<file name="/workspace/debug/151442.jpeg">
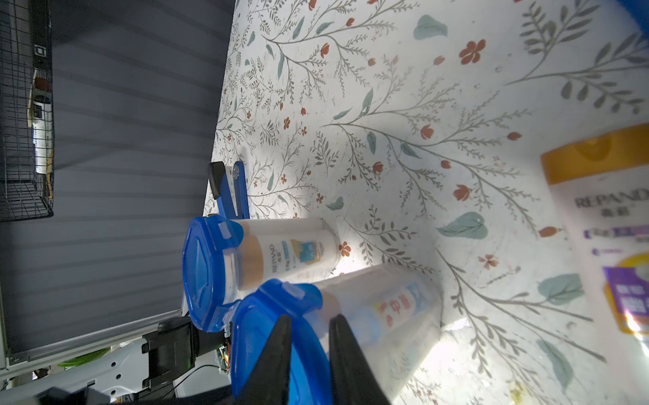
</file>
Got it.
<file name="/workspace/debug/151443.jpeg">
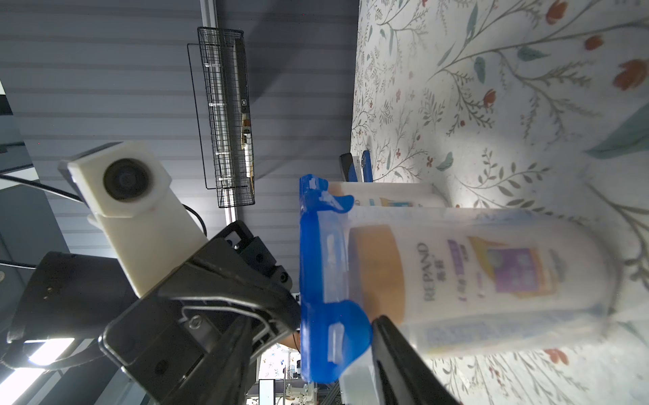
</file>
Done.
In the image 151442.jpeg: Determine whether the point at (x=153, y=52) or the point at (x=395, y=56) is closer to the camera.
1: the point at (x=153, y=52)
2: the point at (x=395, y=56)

2

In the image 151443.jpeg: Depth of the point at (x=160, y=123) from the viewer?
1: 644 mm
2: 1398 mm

1

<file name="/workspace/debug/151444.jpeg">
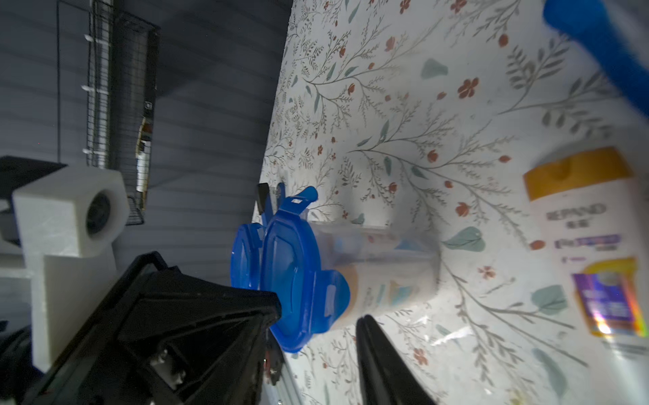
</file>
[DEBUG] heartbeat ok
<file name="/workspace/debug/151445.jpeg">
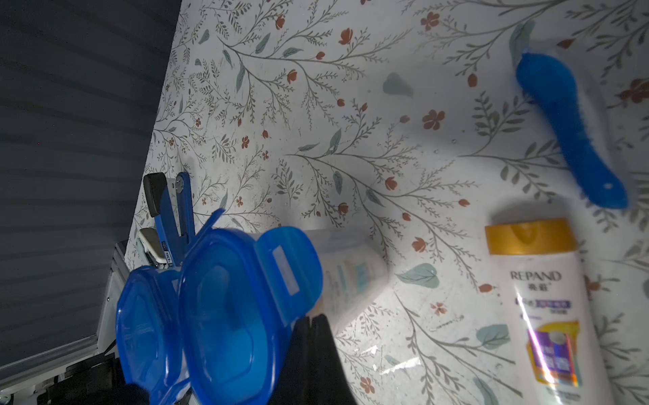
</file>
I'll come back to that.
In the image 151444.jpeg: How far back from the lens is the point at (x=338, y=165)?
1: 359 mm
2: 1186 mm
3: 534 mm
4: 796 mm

1

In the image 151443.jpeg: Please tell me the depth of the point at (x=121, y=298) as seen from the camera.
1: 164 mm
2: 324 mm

1

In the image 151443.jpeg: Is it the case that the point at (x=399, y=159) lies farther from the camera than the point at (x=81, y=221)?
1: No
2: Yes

1

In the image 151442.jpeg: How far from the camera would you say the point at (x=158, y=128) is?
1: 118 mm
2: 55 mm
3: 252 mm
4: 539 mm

4

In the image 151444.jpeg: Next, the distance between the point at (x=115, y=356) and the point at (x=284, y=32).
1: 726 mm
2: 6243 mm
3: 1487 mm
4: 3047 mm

1

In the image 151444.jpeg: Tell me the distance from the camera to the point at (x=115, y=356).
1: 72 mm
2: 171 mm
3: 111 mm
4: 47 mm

3

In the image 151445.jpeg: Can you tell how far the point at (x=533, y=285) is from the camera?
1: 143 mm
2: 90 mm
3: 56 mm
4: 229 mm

1

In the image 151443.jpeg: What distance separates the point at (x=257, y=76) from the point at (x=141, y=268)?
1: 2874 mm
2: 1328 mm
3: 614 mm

3

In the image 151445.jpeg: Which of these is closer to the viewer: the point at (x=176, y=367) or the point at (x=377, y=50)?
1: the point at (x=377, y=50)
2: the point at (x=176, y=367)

2

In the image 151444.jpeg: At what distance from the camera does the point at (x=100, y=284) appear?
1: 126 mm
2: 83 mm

1

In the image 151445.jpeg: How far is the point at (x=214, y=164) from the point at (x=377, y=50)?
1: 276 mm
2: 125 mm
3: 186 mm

1

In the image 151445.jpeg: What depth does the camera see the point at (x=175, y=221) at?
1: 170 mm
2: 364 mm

2

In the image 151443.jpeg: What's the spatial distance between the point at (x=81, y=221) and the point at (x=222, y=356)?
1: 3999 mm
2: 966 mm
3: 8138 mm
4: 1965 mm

2

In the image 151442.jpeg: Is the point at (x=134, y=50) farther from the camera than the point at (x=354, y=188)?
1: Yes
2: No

1

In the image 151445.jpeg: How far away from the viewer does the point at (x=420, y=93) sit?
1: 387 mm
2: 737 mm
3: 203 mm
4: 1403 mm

3

